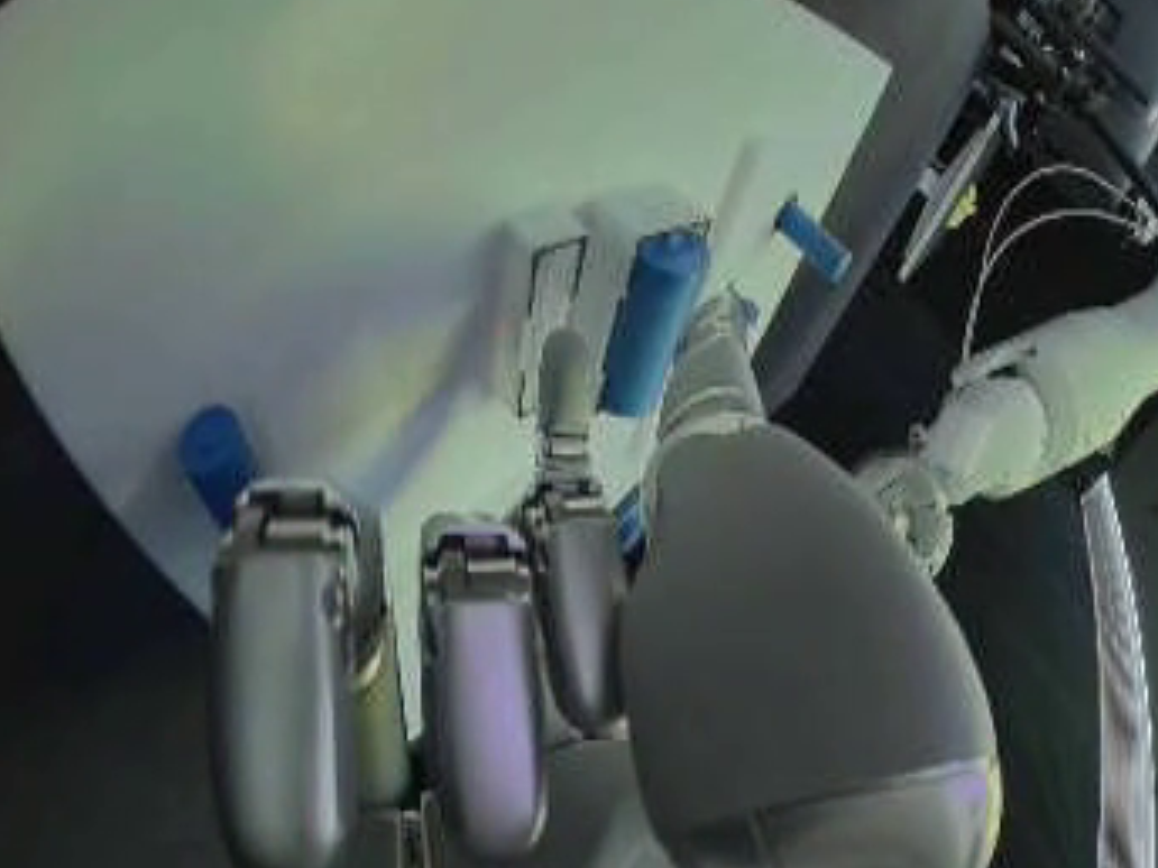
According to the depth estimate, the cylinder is 5.7 inches from the camera.
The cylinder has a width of 0.8 inches.
